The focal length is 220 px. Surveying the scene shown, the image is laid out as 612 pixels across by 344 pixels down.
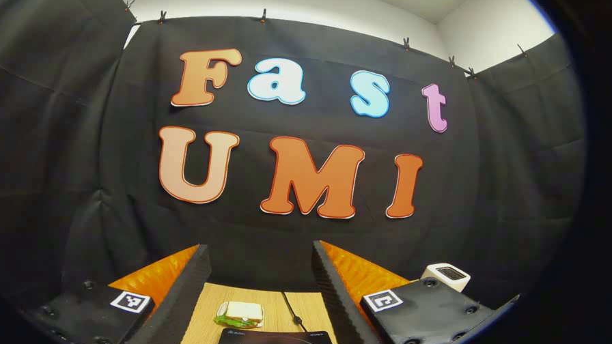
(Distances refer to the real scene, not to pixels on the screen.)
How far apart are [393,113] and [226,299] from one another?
101.4 cm

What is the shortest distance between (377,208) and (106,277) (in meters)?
1.082

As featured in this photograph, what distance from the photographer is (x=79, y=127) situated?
418 mm

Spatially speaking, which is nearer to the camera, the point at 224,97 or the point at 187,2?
the point at 224,97

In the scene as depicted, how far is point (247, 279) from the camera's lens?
0.717 metres

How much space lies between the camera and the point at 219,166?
27.23 inches

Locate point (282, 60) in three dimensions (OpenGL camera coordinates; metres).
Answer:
(-0.078, 0.529, -0.804)

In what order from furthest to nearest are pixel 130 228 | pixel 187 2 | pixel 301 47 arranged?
pixel 187 2 → pixel 301 47 → pixel 130 228

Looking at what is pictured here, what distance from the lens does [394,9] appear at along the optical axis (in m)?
1.710

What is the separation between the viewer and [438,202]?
87.6cm

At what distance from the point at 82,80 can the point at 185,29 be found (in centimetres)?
61.7

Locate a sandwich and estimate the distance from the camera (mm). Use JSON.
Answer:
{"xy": [239, 313], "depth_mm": 480}

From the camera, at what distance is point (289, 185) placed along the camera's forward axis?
0.733m

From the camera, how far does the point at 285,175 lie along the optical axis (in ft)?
2.401

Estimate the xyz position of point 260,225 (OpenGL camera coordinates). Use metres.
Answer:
(-0.146, -0.210, -0.713)

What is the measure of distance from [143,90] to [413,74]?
1298mm

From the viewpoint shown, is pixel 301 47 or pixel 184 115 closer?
pixel 184 115

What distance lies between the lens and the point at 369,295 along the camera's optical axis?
3.34 inches
